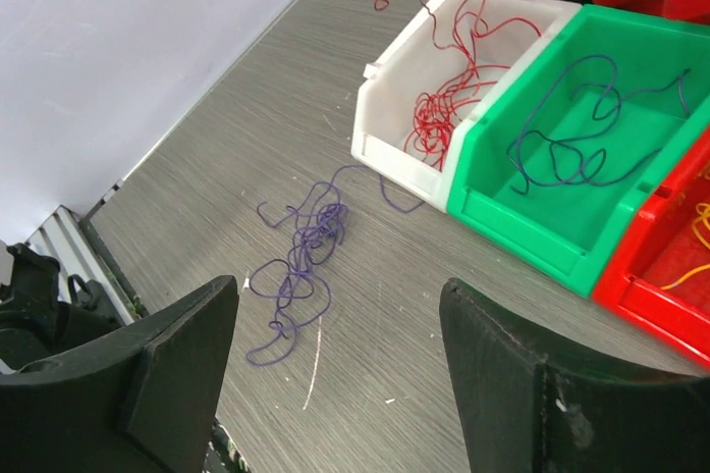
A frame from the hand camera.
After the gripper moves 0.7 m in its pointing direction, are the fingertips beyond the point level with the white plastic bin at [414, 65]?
yes

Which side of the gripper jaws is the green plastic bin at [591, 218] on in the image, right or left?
right

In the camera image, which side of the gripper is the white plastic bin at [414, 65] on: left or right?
right

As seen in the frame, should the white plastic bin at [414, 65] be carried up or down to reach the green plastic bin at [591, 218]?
down

